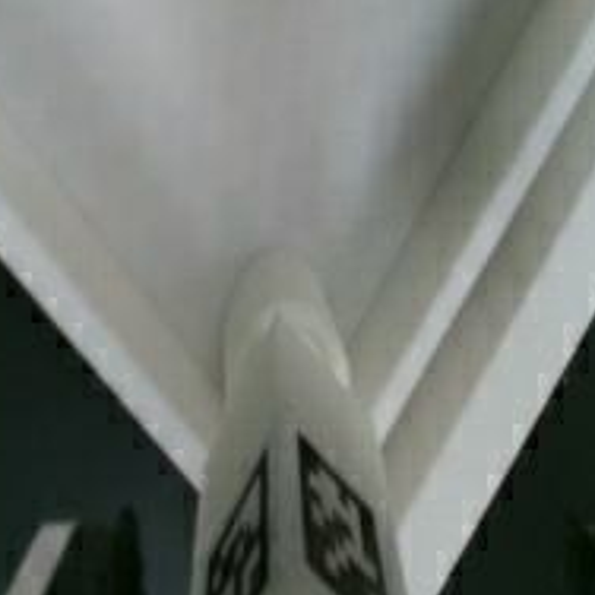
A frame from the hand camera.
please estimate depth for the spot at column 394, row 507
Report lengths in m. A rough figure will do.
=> 0.15 metres
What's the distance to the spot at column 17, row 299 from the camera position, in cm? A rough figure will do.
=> 14 centimetres
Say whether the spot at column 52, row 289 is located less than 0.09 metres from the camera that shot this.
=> No
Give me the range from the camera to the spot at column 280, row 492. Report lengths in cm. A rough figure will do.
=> 9 centimetres
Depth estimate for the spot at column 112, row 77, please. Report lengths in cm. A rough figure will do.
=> 14 centimetres
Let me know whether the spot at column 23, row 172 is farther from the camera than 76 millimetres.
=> Yes
